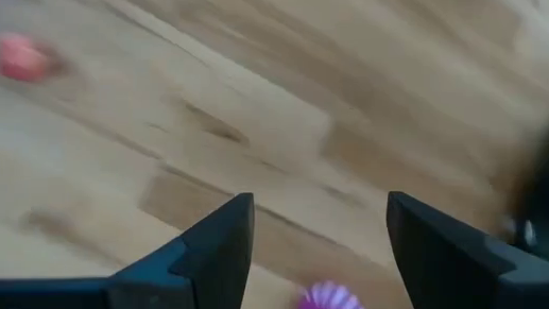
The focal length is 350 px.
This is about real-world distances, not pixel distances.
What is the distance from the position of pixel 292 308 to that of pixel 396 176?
138 millimetres

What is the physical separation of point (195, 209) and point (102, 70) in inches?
4.88

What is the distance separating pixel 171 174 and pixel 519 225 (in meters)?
0.299

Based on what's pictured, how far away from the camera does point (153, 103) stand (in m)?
0.262

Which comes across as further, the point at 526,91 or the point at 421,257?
the point at 526,91

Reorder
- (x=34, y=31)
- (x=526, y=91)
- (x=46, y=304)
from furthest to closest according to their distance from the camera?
(x=526, y=91) > (x=34, y=31) > (x=46, y=304)

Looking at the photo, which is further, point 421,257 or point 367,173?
point 367,173

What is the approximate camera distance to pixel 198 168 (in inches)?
10.55

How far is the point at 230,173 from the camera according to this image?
0.271 metres

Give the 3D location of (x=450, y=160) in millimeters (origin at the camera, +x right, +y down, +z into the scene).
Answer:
(152, 6, 288)

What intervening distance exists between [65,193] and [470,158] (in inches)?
12.87

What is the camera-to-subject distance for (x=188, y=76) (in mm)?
263

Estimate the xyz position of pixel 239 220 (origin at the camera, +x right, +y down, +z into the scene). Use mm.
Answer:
(-9, 16, 86)

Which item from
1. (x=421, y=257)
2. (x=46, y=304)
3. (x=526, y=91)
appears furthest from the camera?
(x=526, y=91)

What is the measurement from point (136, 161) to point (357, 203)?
17.6 cm

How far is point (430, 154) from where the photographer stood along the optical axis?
28.6 cm

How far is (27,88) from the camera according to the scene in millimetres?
253

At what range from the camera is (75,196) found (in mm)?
260

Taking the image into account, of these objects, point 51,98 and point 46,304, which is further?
point 51,98

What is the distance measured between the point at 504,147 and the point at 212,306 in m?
0.313

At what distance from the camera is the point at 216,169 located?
269mm

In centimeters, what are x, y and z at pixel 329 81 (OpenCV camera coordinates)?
(4.5, -5.9, 27.4)

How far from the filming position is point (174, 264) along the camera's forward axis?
0.210 ft
